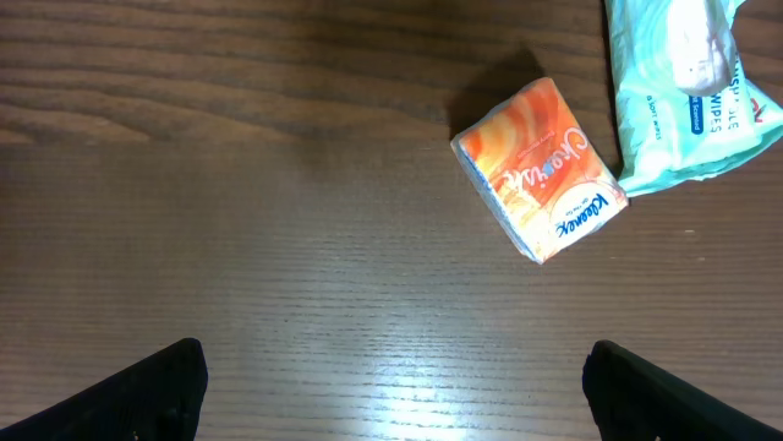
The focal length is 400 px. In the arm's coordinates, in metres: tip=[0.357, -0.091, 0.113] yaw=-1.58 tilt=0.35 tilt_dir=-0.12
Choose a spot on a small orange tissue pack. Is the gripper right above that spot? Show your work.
Small orange tissue pack: at (553, 195)
Spot straight below the gripper: (384, 260)
Error right in the picture ≈ 0.077 m
Error up in the picture ≈ 0.038 m
Picture right, in the arm's axes = (cos(yaw), sin(yaw)) = (cos(-1.58), sin(-1.58)) = (-0.009, -1.000)
Picture up, in the arm's axes = (-sin(yaw), cos(yaw)) = (1.000, -0.009)
Move = error right × picture right + error up × picture up = 0.077 × (-0.009, -1.000) + 0.038 × (1.000, -0.009) = (0.037, -0.077) m
New position = tip + move = (0.357, -0.091) + (0.037, -0.077) = (0.394, -0.168) m
Distance to move = √(0.037² + (-0.077)²) = 0.085 m
Lined up (within 0.02 m)? 0.085 ≥ 0.02, so no
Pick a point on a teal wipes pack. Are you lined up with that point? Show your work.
Teal wipes pack: at (691, 136)
Spot straight below the gripper: (384, 260)
Error right in the picture ≈ 0.139 m
Error up in the picture ≈ 0.065 m
Picture right, in the arm's axes = (cos(yaw), sin(yaw)) = (cos(-1.58), sin(-1.58)) = (-0.009, -1.000)
Picture up, in the arm's axes = (-sin(yaw), cos(yaw)) = (1.000, -0.009)
Move = error right × picture right + error up × picture up = 0.139 × (-0.009, -1.000) + 0.065 × (1.000, -0.009) = (0.064, -0.140) m
New position = tip + move = (0.357, -0.091) + (0.064, -0.140) = (0.421, -0.231) m
Distance to move = √(0.064² + (-0.140)²) = 0.154 m
Lined up (within 0.02 m)? 0.154 ≥ 0.02, so no
